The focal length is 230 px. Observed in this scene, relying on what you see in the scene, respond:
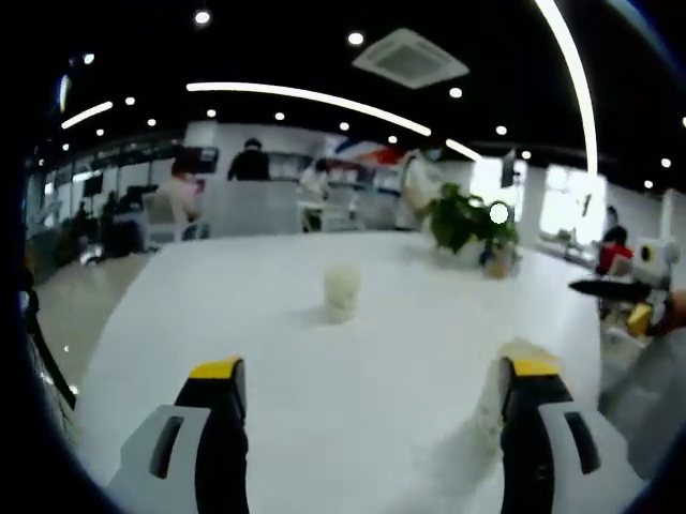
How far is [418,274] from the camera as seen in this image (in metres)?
0.685

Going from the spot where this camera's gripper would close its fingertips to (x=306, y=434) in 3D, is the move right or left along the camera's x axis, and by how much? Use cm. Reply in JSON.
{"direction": "left", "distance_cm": 5.7}

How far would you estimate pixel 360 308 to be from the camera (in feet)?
1.458

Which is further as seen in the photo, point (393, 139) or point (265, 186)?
point (393, 139)

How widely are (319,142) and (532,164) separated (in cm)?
511.5

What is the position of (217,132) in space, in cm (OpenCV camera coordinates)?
(-316.1, -278.8, 348.3)

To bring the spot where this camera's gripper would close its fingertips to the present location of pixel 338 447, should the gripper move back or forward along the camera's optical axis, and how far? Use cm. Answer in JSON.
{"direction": "forward", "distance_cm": 4.1}

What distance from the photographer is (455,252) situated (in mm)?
773

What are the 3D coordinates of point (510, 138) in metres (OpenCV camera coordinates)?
(3.134, -2.702, 3.663)

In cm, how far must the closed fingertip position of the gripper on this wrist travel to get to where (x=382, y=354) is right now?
21.0

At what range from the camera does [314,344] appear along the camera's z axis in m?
0.321

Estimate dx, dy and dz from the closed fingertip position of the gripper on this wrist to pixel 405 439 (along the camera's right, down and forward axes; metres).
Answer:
(0.043, 0.127, 0.054)

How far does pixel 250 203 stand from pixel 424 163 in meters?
1.300

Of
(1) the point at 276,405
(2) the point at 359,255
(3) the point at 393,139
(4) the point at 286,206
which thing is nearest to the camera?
(1) the point at 276,405

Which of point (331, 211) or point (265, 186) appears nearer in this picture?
point (265, 186)

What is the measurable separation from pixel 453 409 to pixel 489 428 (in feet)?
0.198

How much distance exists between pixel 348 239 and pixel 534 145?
4.765 meters

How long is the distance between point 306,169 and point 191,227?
11.869 ft

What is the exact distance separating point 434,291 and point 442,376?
0.308m

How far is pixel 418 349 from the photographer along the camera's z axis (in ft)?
1.095

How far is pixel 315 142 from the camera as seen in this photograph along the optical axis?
15.413ft

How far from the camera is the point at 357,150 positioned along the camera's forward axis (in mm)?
5229

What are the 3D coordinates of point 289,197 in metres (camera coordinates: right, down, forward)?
(-0.368, -0.320, 1.035)

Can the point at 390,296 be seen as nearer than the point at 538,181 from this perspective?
Yes

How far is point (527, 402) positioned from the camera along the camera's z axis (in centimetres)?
5.6

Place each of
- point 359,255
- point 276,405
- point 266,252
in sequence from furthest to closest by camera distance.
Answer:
1. point 359,255
2. point 266,252
3. point 276,405

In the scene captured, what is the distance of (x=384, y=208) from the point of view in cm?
329.6
